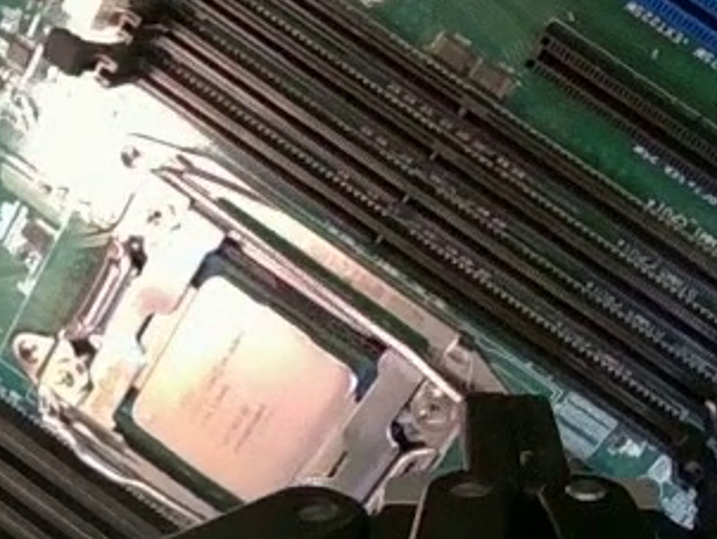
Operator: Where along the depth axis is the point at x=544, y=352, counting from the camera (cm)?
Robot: The camera is 18.2 cm from the point at x=544, y=352.
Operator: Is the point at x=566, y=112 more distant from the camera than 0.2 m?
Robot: No.
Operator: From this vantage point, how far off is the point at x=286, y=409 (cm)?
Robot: 19.9 cm.
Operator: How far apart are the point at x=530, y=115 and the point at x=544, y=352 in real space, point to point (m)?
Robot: I'd say 0.046 m.
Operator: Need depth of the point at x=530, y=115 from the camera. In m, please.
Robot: That's 0.172 m.
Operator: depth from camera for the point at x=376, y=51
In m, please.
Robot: The depth is 0.173 m.
